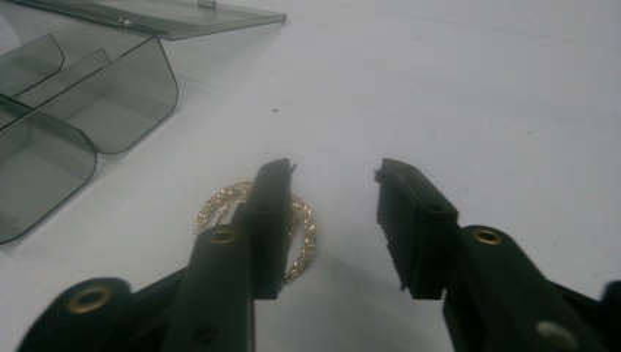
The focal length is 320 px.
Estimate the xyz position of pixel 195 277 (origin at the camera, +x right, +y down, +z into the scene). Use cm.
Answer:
(-2.1, 1.9, 5.8)

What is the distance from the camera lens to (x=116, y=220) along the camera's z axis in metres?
0.145

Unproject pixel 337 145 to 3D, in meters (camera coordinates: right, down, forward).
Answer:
(0.015, -0.016, 0.168)

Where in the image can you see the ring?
(300,220)

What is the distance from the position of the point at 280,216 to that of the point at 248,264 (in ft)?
0.052

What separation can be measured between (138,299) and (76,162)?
15.0cm

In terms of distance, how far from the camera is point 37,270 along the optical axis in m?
0.131

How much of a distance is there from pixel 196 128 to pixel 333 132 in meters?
0.079

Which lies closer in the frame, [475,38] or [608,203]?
[608,203]

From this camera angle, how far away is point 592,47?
0.715ft

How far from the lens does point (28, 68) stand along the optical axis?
0.780 feet

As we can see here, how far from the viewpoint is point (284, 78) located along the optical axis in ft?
0.699

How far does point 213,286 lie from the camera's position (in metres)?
0.056

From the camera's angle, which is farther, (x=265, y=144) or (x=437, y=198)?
(x=265, y=144)

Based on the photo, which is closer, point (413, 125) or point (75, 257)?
point (75, 257)

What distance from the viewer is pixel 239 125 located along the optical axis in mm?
184

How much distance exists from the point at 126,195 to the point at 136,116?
0.052 meters

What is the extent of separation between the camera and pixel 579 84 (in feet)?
0.630
